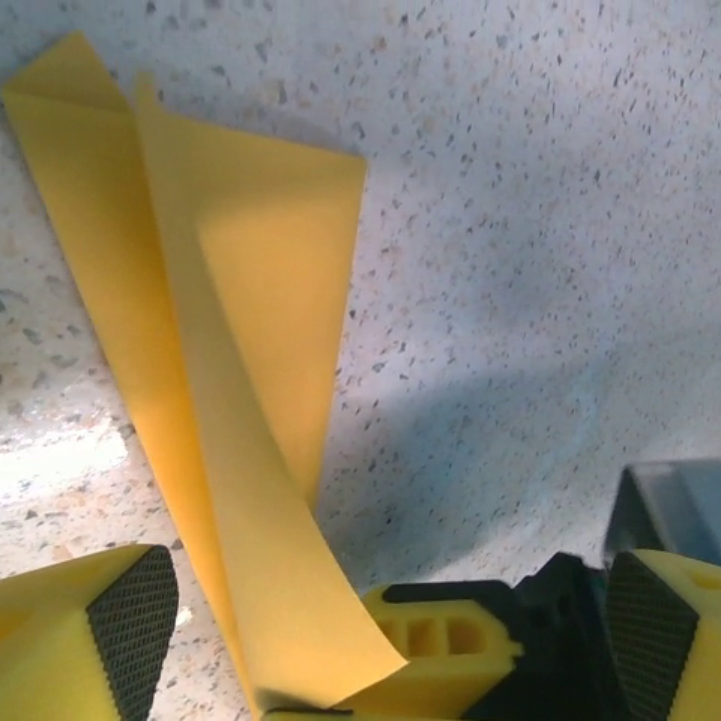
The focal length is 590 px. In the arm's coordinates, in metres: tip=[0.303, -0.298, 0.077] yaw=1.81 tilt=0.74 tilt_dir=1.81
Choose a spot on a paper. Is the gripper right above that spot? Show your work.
Paper: pixel (208, 236)
Spot straight below the gripper: (221, 427)
Error right in the picture ≈ 0.007 m (measured parallel to the ground, though from here the point appears left of the landing spot)
Error up in the picture ≈ 0.041 m
Picture right, in the arm's axes = (cos(yaw), sin(yaw)) = (cos(1.81), sin(1.81)) = (-0.237, 0.972)
Picture up, in the arm's axes = (-sin(yaw), cos(yaw)) = (-0.972, -0.237)
Move = error right × picture right + error up × picture up = 0.007 × (-0.237, 0.972) + 0.041 × (-0.972, -0.237) = (-0.042, -0.003) m
Goal = tip + move = (0.303, -0.298) + (-0.042, -0.003) = (0.261, -0.301) m
Length of the move = √((-0.042)² + (-0.003)²) = 0.042 m
Lined up (within 0.02 m)? 0.042 ≥ 0.02, so no
